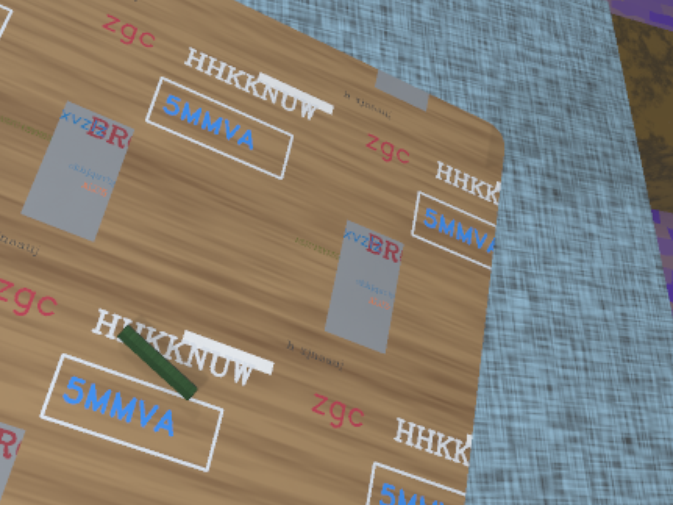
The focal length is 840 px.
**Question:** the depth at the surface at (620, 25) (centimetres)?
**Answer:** ~162.9 centimetres

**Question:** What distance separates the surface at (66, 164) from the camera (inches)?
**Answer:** ~14.9 inches

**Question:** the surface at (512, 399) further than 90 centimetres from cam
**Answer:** no

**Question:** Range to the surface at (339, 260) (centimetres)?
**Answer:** ~42.8 centimetres

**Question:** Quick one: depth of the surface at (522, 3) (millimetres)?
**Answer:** ~567 millimetres

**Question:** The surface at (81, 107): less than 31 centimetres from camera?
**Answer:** no

